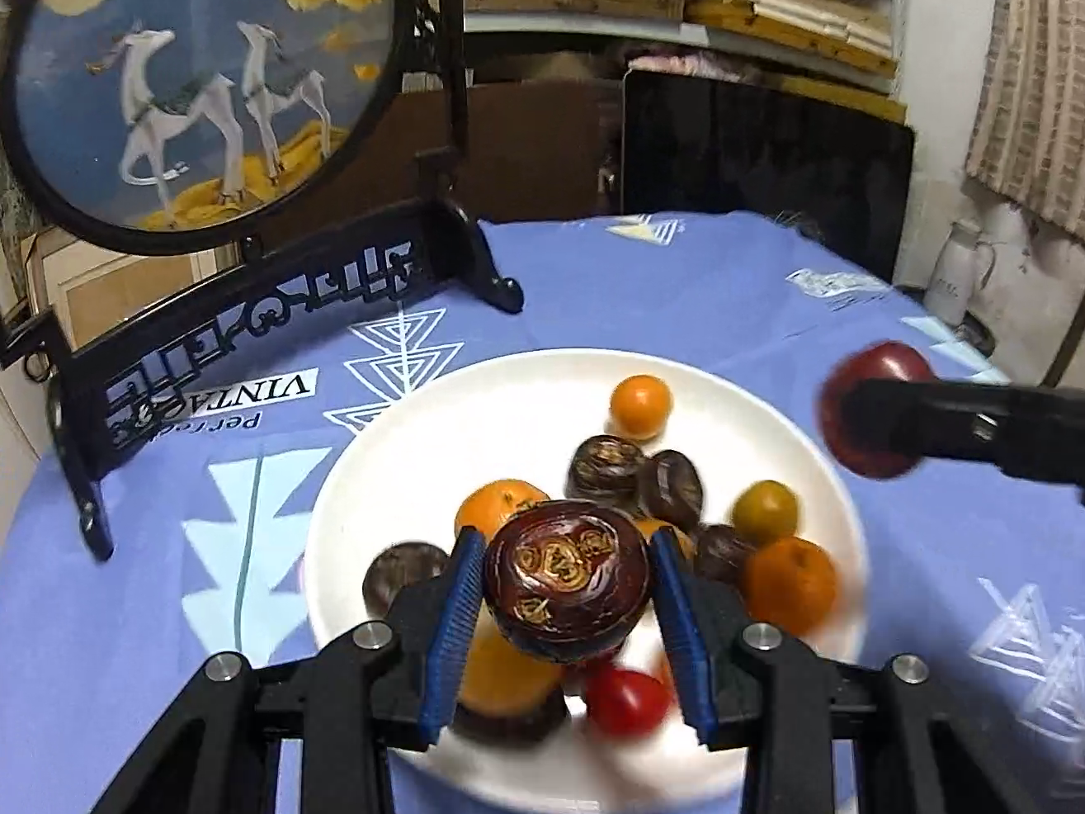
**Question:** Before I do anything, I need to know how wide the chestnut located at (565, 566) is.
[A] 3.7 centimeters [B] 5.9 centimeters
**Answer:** [A] 3.7 centimeters

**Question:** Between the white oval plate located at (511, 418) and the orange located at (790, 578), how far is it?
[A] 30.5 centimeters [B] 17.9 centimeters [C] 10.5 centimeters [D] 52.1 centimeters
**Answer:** [B] 17.9 centimeters

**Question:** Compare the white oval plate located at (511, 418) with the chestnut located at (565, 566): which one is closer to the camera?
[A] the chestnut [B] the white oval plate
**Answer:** [A] the chestnut

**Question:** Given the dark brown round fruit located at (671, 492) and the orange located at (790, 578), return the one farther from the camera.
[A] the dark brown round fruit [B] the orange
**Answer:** [A] the dark brown round fruit

